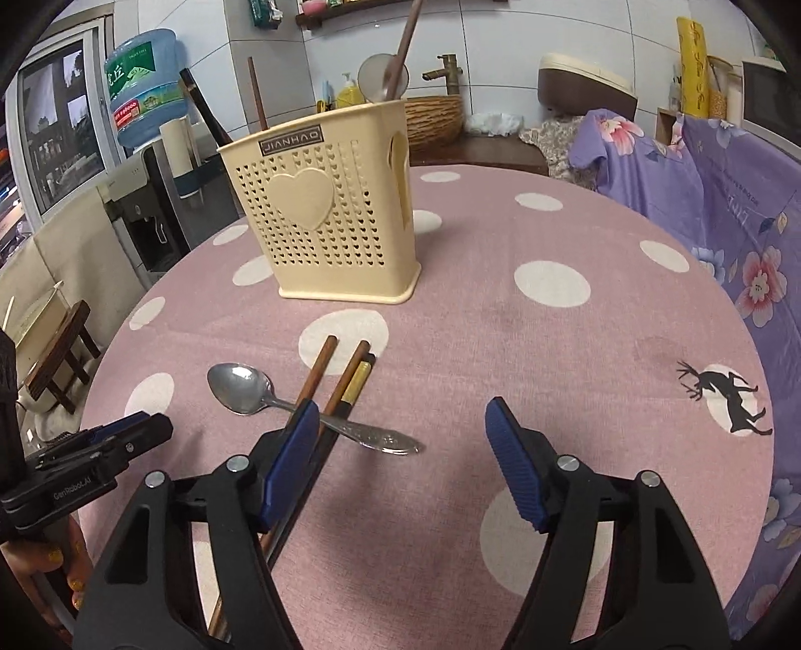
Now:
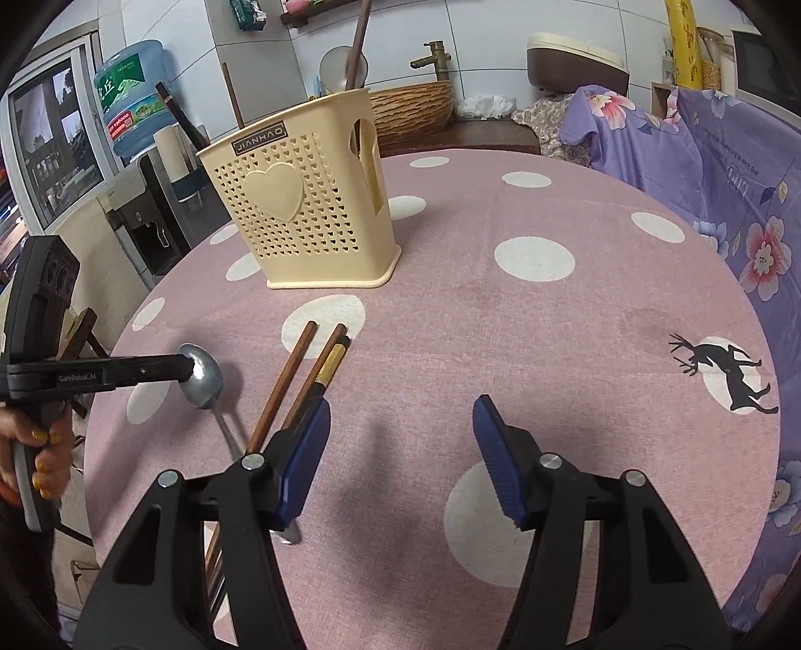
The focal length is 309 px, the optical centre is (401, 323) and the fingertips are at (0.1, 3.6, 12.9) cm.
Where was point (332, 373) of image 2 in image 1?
[359, 391]
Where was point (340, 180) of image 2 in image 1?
[374, 192]
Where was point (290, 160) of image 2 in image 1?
[323, 167]
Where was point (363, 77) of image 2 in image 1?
[402, 88]
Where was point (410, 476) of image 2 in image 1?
[445, 497]
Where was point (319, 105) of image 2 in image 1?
[360, 113]
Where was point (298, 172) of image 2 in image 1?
[330, 180]
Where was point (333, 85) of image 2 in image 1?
[373, 94]
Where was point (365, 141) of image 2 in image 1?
[396, 153]
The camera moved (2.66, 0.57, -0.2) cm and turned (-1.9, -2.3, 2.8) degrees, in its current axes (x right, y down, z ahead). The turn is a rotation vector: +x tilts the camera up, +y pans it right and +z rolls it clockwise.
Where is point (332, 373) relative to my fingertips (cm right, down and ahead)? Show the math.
In image 1: (359, 391)
Lens distortion: small
Without the rotation = (359, 391) rotated by (1.9, 2.3, -2.8) degrees = (375, 382)
Parallax in x = 375 - 332 = 43 px
Pixels from centre = 375 - 401 = -26 px
Depth = (focal length · move right - pixels from centre · move ahead) / parallax = (309 · 2.66 - (-26) · (-0.2)) / 43 = (821.94 - 5.2) / 43 = 816.74 / 43 = 19.0 cm
Right of the camera ≈ -4.4 cm
Down from the camera ≈ 3.2 cm
Offset = (right, down, depth) - fingertips = (-4.4, 3.2, 19.0) - (0.1, 3.6, 12.9) = (-4.5, -0.4, 6.1) cm
If I closed now, would that point be between the fingertips? no
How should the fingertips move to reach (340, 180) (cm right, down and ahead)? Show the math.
In image 1: (374, 192)
Lens distortion: too large to triangulate
Depth ≈ 18.6 cm
Right of the camera ≈ -4.1 cm
Down from the camera ≈ -9.5 cm
Offset = (right, down, depth) - fingertips = (-4.1, -9.5, 18.6) - (0.1, 3.6, 12.9) = (-4.2, -13.1, 5.7) cm
If I closed now, would that point be between the fingertips? no
